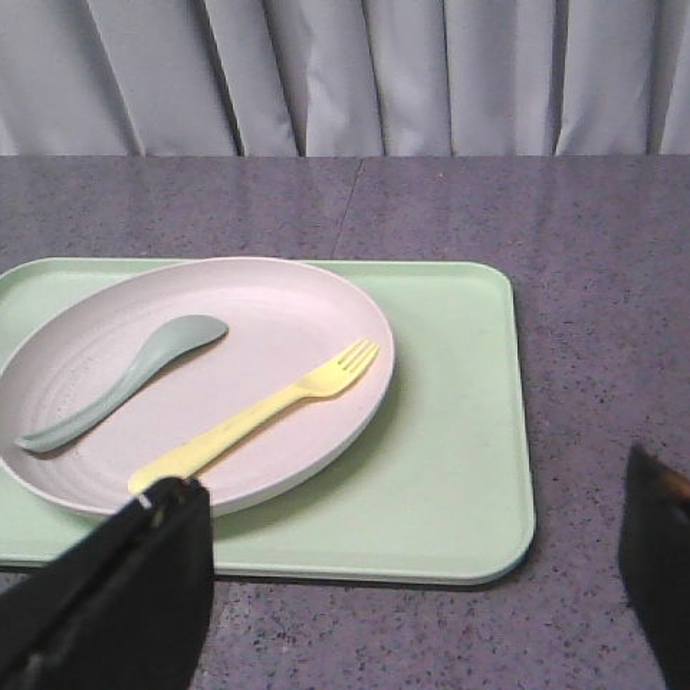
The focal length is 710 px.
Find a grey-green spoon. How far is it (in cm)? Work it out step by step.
Position in the image: (191, 331)
Opposite edges: (24, 448), (210, 317)
Size in pixels = sqrt((210 - 24)^2 + (448 - 317)^2) = 228 px
Physical size: about 13.7 cm
Distance from the camera = focal length * physical size / size in pixels = 710 * 13.7 / 228 = 42.7 cm
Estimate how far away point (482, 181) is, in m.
0.670
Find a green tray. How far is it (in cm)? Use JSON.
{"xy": [424, 502], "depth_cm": 35.9}
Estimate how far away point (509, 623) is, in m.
0.307
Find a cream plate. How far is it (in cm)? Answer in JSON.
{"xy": [291, 312], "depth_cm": 48.9}
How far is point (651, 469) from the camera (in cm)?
10.8
